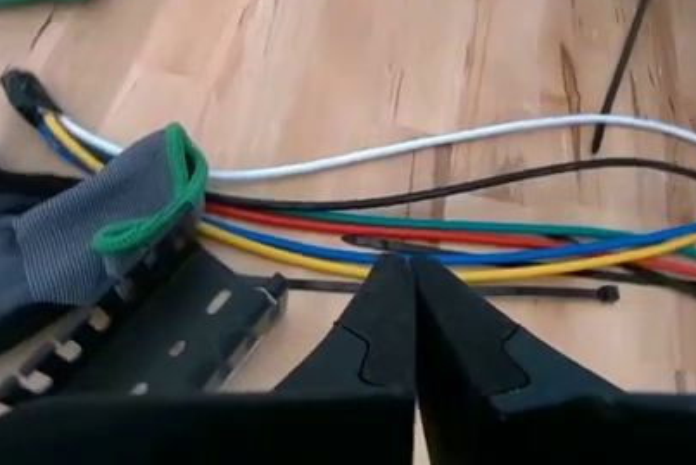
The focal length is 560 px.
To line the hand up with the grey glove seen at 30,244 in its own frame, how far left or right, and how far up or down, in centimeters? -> 14 centimeters to the left, 4 centimeters down
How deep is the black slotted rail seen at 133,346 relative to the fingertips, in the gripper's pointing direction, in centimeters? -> 10 centimeters
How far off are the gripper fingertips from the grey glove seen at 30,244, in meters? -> 0.17 meters
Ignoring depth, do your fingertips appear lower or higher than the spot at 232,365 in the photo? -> Higher
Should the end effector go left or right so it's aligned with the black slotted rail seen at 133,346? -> Left
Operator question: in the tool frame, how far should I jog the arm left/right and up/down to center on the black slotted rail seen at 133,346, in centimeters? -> 10 centimeters to the left, 8 centimeters down
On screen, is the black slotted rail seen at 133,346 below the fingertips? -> Yes
